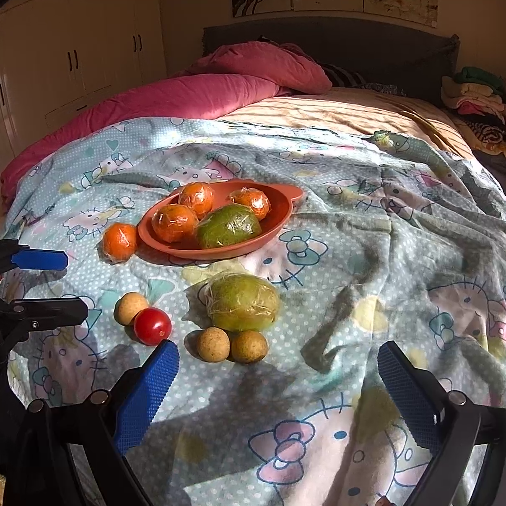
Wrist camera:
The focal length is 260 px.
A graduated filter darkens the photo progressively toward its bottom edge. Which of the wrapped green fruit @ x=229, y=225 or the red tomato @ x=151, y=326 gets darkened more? The red tomato.
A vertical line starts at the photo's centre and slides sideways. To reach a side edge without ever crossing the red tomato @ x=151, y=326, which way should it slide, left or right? Right.
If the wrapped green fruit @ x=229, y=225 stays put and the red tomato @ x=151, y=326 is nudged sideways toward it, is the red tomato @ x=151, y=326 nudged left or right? Right.
